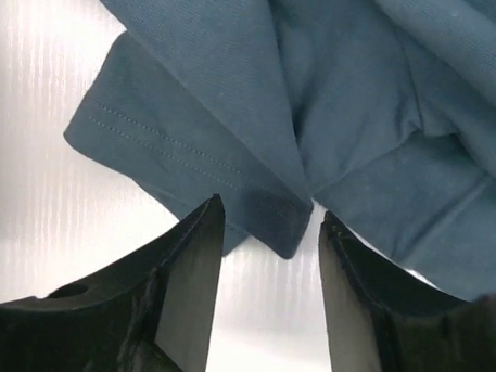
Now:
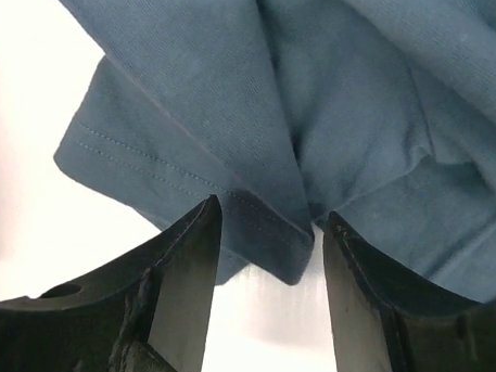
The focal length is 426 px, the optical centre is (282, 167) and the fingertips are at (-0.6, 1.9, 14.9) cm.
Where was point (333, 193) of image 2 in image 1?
[330, 167]
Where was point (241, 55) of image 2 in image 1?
[252, 34]
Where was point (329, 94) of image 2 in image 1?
[328, 73]
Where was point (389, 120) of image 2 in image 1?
[382, 96]
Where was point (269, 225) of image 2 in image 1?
[269, 199]
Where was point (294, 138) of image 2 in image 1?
[295, 115]
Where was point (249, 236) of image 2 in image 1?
[250, 210]
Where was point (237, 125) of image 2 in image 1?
[247, 97]
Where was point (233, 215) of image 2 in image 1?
[236, 190]
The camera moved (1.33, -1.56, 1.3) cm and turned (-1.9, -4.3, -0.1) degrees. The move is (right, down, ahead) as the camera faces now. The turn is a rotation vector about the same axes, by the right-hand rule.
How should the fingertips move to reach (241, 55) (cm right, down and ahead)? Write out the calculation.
Same point in image 1: (252, 34)
Lens distortion: small
With the camera's turn undone = (252, 34) rotated by (1.9, 4.3, 0.1) degrees = (284, 19)
Shift in x = 284 - 241 = 43 px
Pixels from centre = 284 - 282 = 2 px
Depth = (focal length * move right - pixels from centre * move ahead) / shift = (426 * 1.33 - 2 * 1.3) / 43 = (566.58 - 2.6) / 43 = 563.98 / 43 = 13.1 cm
Right of the camera = (x - centre x) * depth / focal length = (241 - 282) * 13.1 / 426 = -1.3 cm
Down from the camera = (y - centre y) * depth / focal length = (55 - 167) * 13.1 / 426 = -3.4 cm
Offset = (right, down, depth) - fingertips = (-1.3, -3.4, 13.1) - (-0.6, 1.9, 14.9) = (-0.7, -5.3, -1.8) cm
Would the fingertips close on that exact spot? no
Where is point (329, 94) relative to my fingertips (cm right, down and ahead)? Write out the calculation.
Same point in image 1: (328, 73)
Lens distortion: small
With the camera's turn undone = (328, 73) rotated by (1.9, 4.3, 0.1) degrees = (361, 57)
Shift in y = 57 - 94 = -37 px
Pixels from centre = 57 - 167 = -110 px
Depth = (focal length * move down - pixels from centre * move ahead) / shift = (426 * (-1.56) - (-110) * 1.3) / (-37) = (-664.56 - (-143)) / (-37) = -521.56 / (-37) = 14.1 cm
Right of the camera = (x - centre x) * depth / focal length = (329 - 282) * 14.1 / 426 = 1.6 cm
Down from the camera = (y - centre y) * depth / focal length = (94 - 167) * 14.1 / 426 = -2.4 cm
Offset = (right, down, depth) - fingertips = (1.6, -2.4, 14.1) - (-0.6, 1.9, 14.9) = (2.2, -4.3, -0.8) cm
Would the fingertips close on that exact spot? no
